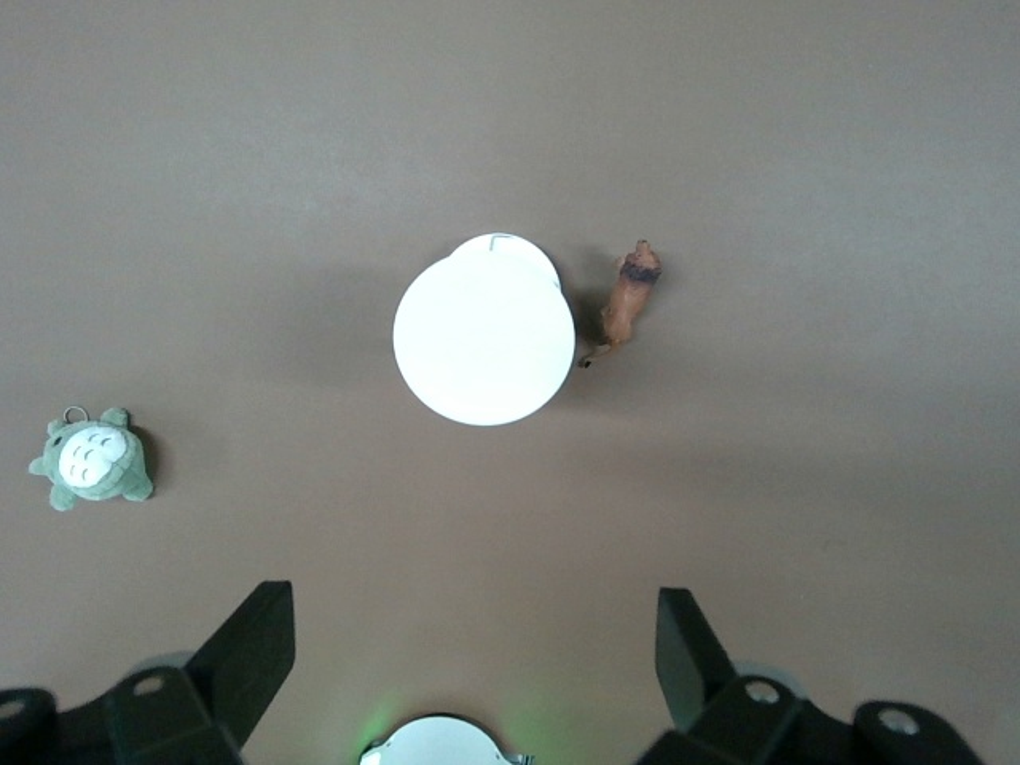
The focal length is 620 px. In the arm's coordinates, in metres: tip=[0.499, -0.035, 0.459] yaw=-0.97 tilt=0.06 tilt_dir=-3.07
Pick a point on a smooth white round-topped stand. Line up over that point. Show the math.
Smooth white round-topped stand: pixel (483, 325)
Spot straight below the gripper: (519, 385)
Offset right in the image ≈ -0.015 m
Offset up in the image ≈ 0.070 m
Image right, in the arm's axes = (cos(yaw), sin(yaw)) = (cos(-0.97), sin(-0.97)) = (0.565, -0.825)
Image up, in the arm's axes = (-sin(yaw), cos(yaw)) = (0.825, 0.565)
Move = offset right × image right + offset up × image up = -0.015 × (0.565, -0.825) + 0.070 × (0.825, 0.565) = (0.049, 0.052) m
Goal = tip + move = (0.499, -0.035) + (0.049, 0.052) = (0.548, 0.017) m
Length of the move = √(0.049² + 0.052²) = 0.071 m
Lined up before moving (within 0.02 m)? 0.071 ≥ 0.02, so no
